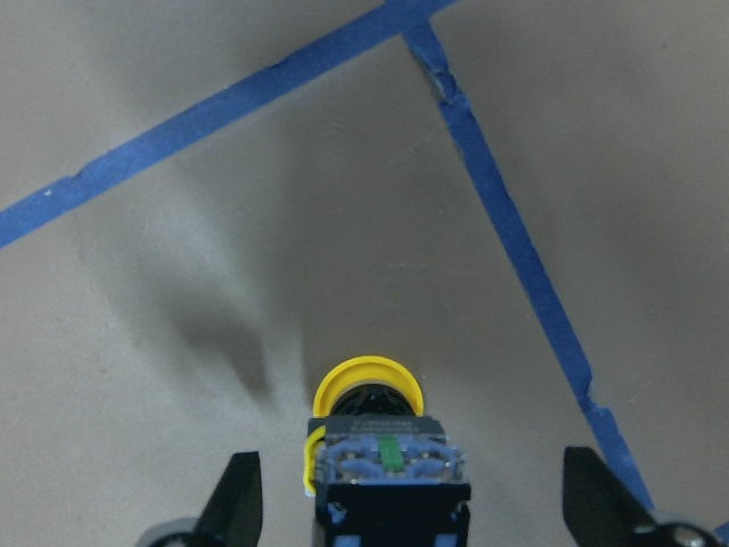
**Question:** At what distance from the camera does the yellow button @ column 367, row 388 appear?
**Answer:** 6.8 in.

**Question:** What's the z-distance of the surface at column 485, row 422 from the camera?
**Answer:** 7.8 in.

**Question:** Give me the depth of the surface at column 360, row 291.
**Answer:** 7.3 in.

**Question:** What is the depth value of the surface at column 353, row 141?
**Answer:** 6.9 in.

